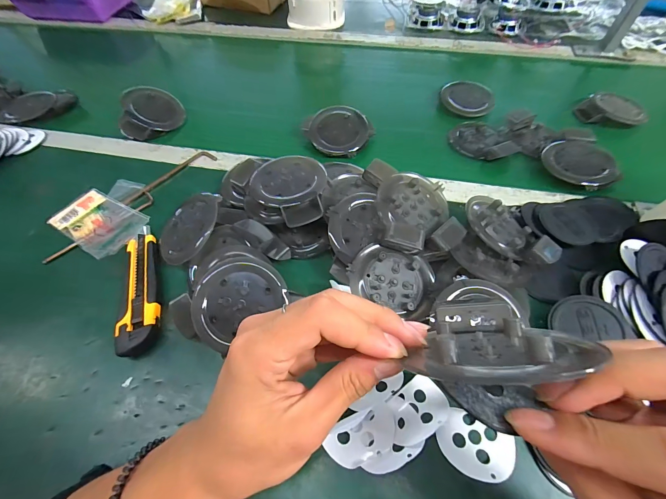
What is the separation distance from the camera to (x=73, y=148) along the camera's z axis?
477 millimetres

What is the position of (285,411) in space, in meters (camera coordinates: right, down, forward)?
(-0.024, 0.082, 0.150)

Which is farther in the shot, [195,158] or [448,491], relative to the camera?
[195,158]

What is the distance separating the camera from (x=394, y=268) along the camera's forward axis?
311mm

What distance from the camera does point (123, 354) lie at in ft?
0.916

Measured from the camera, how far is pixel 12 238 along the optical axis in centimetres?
36.7

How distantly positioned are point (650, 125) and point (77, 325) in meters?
1.285

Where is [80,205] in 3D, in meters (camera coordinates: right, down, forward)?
(-0.334, -0.058, 0.392)

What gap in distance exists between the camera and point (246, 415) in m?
0.142

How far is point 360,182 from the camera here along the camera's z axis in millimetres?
355

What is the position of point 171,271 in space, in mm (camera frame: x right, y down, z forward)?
(-182, 25, 335)

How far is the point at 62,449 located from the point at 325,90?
858mm

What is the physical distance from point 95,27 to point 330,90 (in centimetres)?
59.9

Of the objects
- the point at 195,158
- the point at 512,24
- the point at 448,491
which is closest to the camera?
the point at 448,491

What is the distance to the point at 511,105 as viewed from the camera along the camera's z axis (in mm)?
765

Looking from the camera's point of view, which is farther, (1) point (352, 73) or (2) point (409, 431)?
(1) point (352, 73)

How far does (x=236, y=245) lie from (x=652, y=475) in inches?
12.52

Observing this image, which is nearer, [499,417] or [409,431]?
[499,417]

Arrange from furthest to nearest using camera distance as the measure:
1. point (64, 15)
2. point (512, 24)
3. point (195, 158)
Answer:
point (64, 15), point (512, 24), point (195, 158)

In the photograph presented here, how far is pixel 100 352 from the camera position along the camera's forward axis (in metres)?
0.294

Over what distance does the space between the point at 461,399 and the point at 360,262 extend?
187 millimetres

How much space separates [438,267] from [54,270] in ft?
1.431

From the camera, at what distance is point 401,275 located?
31.0 centimetres
